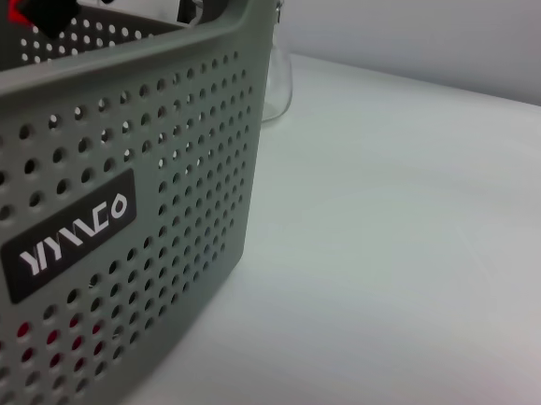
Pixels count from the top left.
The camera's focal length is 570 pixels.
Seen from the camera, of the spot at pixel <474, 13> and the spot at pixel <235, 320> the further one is the spot at pixel <474, 13>.
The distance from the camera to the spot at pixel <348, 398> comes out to 27.0 centimeters.
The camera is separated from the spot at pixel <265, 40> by 28.1 centimeters.
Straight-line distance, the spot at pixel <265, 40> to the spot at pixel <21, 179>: 15.9 centimeters.
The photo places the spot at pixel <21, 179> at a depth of 15.7 centimeters.
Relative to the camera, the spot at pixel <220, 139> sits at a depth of 26.3 centimeters.
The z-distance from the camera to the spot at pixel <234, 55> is 25.1 centimeters.
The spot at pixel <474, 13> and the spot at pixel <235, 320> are 61.9 centimeters apart.
